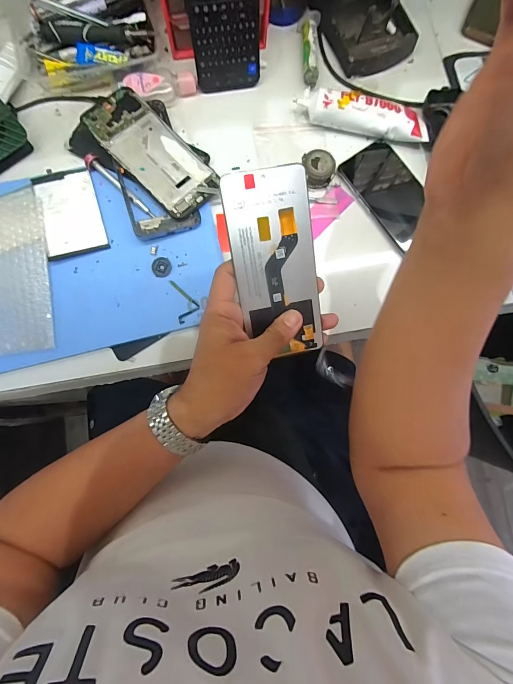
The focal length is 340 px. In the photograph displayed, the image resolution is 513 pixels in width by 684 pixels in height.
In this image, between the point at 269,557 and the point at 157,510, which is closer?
the point at 269,557

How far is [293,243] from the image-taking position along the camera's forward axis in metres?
0.294

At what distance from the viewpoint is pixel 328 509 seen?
16.14 inches

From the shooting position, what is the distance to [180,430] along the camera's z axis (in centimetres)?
29.1

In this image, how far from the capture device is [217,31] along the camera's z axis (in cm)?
37.1

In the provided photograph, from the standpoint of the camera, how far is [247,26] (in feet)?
1.223

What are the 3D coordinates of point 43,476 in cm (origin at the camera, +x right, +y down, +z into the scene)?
(-20.1, 12.8, 31.8)

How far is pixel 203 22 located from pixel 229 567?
53.8 cm

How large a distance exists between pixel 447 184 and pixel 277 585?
0.279 m

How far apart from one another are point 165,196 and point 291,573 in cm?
38.0

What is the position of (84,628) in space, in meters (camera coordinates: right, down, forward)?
(-0.107, 0.179, 0.212)

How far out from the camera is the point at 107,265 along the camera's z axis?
1.246ft

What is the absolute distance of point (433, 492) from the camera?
27.1cm

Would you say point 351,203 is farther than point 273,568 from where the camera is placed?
Yes

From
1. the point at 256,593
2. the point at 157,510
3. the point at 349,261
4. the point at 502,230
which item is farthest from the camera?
the point at 349,261

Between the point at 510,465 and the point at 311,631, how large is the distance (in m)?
0.642

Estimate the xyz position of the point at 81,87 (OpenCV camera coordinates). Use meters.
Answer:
(-0.216, -0.315, 0.407)

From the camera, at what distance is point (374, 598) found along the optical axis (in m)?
0.230

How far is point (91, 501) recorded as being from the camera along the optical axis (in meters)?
0.311

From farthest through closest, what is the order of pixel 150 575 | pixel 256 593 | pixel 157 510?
pixel 157 510, pixel 150 575, pixel 256 593

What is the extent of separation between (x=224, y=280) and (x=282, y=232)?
6.5 cm

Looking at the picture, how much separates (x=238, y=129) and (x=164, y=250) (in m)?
0.186

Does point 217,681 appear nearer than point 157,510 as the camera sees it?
Yes
